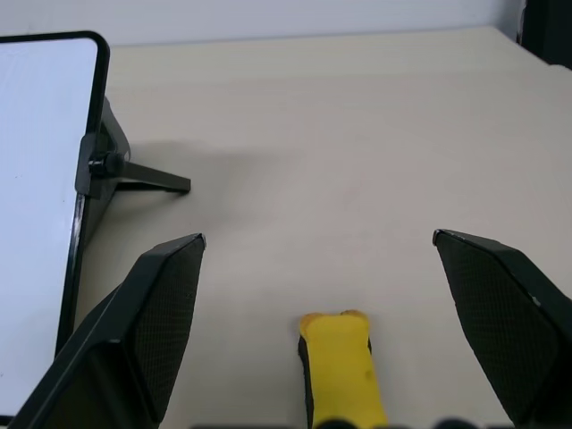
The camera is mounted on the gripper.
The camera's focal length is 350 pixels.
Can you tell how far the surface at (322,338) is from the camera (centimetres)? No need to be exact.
18cm.
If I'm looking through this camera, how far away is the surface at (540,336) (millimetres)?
63mm.
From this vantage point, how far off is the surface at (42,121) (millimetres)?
184mm.
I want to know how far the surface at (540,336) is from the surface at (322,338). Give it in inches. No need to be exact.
5in.
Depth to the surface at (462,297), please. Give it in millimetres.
89mm.
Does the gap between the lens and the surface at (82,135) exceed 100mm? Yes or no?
Yes.
